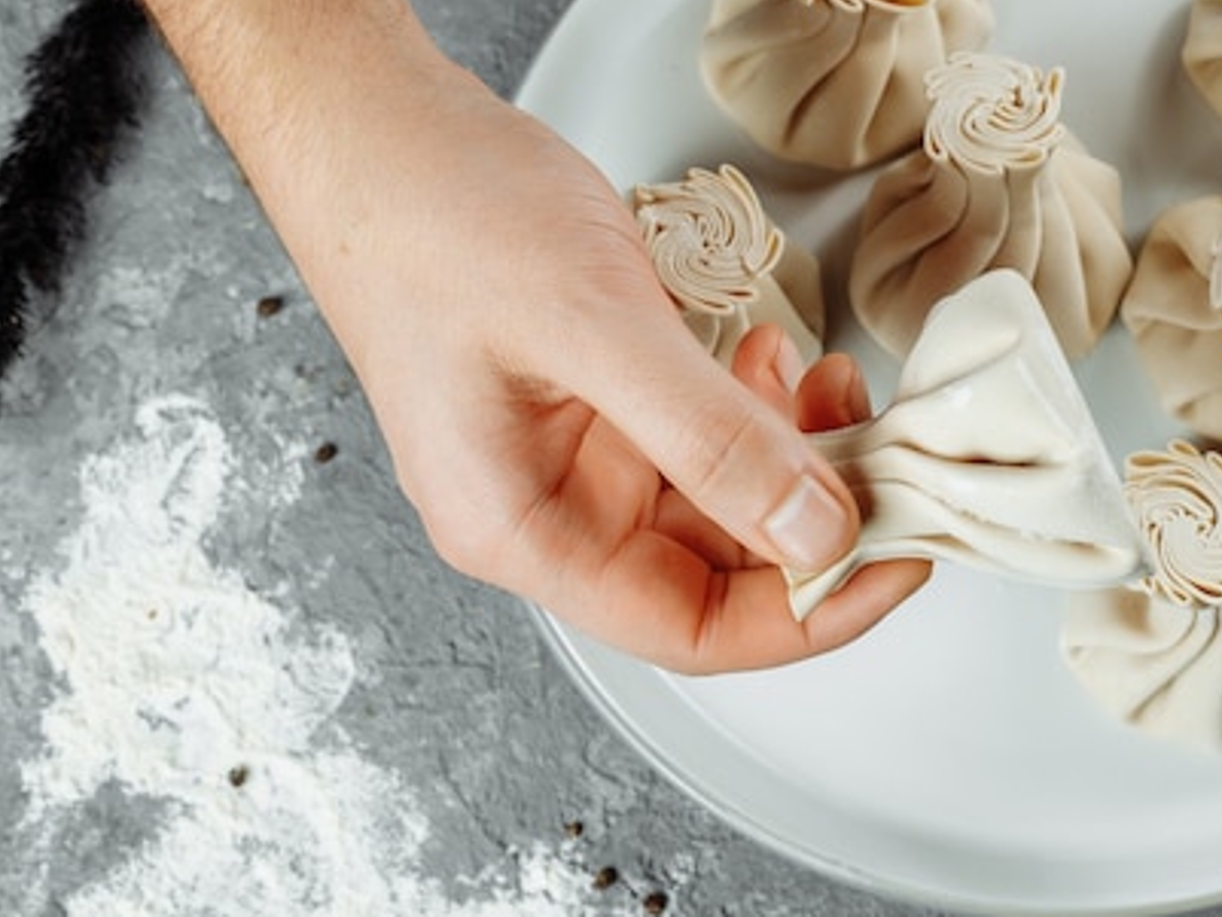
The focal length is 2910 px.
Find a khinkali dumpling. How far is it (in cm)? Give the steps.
Position in the image: (982, 458)
Edge pixels: (982, 278), (985, 571)
Apparent span = sqrt((985 - 982)**2 + (571 - 278)**2) = 293 px
Actual span ~ 6.4 cm
Depth = focal length * actual span / apparent span = 2910 * 6.4 / 293 = 63.6 cm
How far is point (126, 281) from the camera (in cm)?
87.8
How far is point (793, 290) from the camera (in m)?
0.812
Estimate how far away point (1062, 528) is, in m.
0.628
